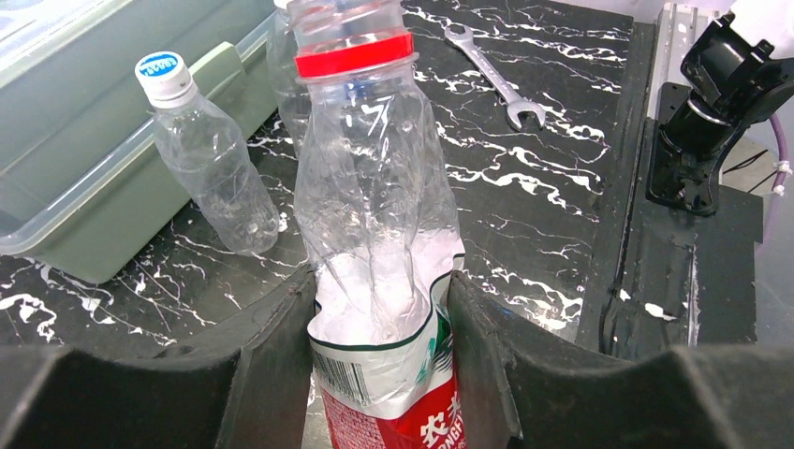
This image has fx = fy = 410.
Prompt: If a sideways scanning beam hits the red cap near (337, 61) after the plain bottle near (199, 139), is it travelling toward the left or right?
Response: right

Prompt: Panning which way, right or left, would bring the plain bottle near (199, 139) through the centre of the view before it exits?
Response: left

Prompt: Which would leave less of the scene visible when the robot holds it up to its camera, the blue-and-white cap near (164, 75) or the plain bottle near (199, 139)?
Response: the plain bottle

